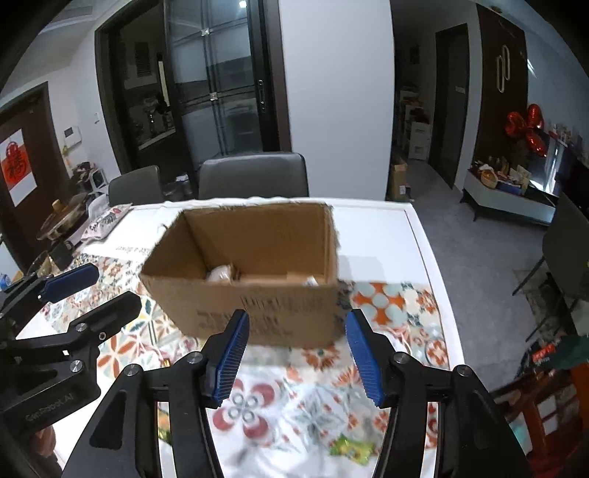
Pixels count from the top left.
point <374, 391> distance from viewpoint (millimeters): 69
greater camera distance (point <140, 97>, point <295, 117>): point <140, 97>
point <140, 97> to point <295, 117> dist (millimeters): 2358
